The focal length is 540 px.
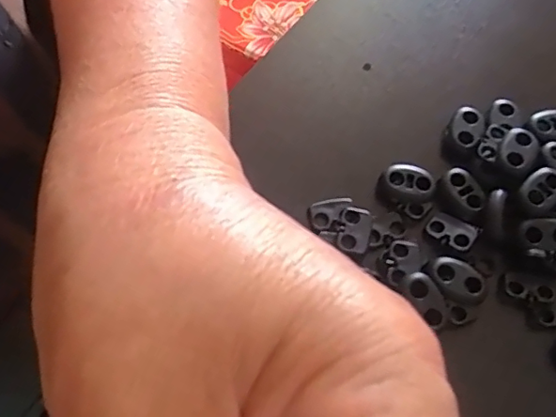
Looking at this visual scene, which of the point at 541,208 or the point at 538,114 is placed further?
the point at 538,114

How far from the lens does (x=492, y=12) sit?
25.1 centimetres

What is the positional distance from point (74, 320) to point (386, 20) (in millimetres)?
210

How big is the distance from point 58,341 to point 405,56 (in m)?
0.199

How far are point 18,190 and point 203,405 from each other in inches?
4.97

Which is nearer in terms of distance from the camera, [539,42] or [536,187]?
[536,187]

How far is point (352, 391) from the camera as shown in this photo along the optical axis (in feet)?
0.255

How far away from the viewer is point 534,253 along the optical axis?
0.193 meters

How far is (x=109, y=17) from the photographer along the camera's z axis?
14.0 cm

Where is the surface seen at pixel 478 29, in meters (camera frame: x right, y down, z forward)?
(0.092, -0.082, 0.248)

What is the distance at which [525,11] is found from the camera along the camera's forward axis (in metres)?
0.250

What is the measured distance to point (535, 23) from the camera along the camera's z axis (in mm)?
246

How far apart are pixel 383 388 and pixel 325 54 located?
18.7 cm

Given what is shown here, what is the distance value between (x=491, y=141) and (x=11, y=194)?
6.88 inches

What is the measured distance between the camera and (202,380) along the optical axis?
0.081 metres

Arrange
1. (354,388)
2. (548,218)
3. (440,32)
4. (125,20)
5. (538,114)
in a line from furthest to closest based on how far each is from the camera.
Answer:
(440,32) > (538,114) > (548,218) > (125,20) > (354,388)

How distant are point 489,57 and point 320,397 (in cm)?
20.5

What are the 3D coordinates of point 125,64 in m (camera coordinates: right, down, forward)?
(-0.037, -0.035, 0.130)

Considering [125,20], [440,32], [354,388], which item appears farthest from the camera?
[440,32]

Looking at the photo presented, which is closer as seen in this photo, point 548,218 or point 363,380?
point 363,380

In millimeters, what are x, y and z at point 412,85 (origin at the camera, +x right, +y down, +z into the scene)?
(59, -53, 234)

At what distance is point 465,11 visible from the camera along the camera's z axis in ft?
0.827

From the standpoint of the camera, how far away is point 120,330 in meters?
0.084
